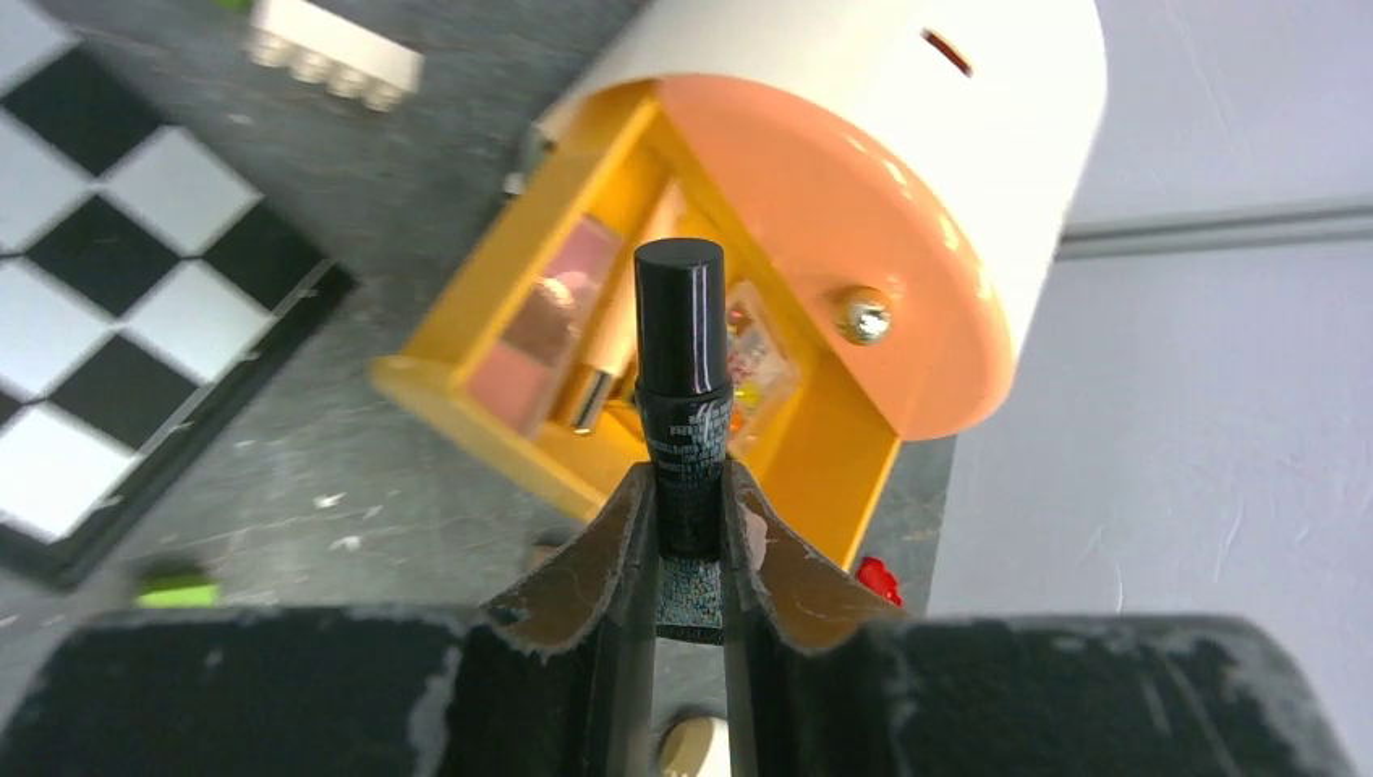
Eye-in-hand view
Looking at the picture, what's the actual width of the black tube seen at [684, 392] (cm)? ~1.7 centimetres
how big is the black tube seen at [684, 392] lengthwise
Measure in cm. ~6.1 centimetres
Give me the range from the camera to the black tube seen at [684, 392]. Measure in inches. ~4.9 inches
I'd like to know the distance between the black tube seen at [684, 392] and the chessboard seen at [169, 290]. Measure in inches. ~9.7 inches
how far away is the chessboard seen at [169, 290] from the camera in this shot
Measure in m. ~0.264 metres
